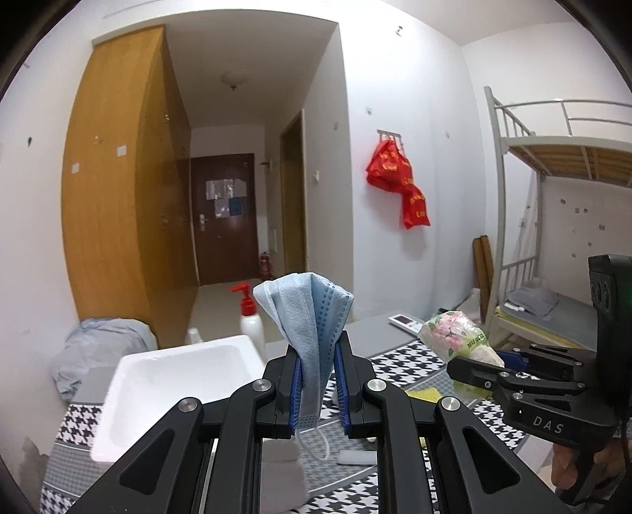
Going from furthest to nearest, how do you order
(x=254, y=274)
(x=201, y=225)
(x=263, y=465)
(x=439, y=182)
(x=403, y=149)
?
(x=254, y=274) → (x=201, y=225) → (x=439, y=182) → (x=403, y=149) → (x=263, y=465)

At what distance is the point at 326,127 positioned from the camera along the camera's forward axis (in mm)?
1551

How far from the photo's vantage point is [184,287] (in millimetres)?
2343

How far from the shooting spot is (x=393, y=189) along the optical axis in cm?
141.1

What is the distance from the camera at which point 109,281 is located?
1028mm

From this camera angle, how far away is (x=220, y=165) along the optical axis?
10.762 feet

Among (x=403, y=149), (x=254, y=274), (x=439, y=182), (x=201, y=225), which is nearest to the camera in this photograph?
(x=403, y=149)

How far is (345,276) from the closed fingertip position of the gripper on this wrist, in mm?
1484

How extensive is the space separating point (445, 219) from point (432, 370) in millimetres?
1658

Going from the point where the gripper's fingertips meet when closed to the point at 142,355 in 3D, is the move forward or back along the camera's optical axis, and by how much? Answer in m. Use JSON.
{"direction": "forward", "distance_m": 0.101}

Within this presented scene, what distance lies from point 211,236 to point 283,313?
379.5 centimetres

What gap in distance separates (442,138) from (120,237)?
236.4cm

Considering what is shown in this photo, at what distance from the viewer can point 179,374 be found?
246 millimetres

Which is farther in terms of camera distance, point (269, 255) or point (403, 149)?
point (269, 255)

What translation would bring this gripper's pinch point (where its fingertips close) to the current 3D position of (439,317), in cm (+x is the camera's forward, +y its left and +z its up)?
(4.8, -9.8, 0.1)

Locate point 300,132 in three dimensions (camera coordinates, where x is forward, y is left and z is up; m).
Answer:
(2.021, 0.171, 1.355)

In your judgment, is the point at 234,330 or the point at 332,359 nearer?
the point at 332,359

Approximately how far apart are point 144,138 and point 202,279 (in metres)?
2.785

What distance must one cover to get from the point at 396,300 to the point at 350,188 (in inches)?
33.32

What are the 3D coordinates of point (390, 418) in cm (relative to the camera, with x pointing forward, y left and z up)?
(6.2, -2.2, -4.3)

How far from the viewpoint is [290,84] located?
2.065 m

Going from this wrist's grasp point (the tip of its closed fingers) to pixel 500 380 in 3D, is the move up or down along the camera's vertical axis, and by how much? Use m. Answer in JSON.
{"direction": "down", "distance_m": 0.032}

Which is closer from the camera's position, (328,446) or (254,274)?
(328,446)

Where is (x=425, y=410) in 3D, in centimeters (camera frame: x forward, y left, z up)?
(6.8, -3.7, -4.6)

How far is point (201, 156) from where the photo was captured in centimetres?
312.2

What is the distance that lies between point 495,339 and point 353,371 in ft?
6.713

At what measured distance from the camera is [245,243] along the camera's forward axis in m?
3.714
